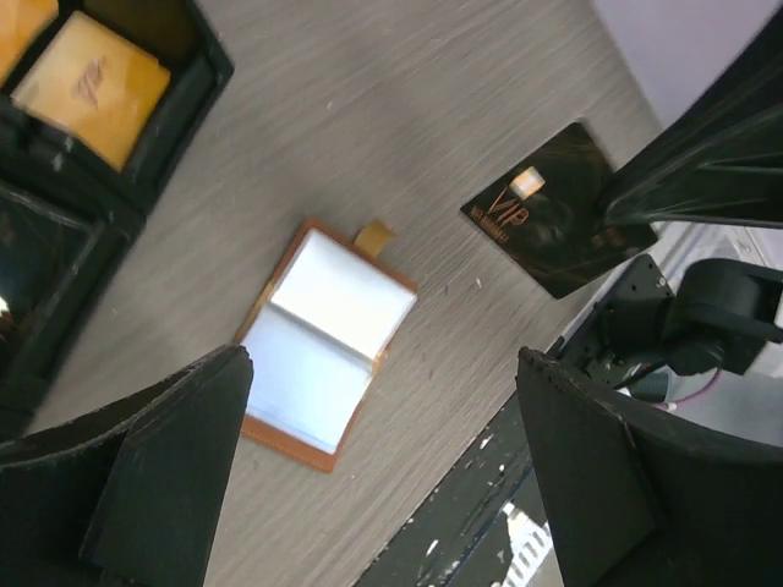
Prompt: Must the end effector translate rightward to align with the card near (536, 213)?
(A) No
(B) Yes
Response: (B) Yes

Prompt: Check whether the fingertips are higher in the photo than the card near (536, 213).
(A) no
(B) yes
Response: (A) no

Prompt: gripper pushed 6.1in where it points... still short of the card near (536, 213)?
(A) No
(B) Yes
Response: (A) No

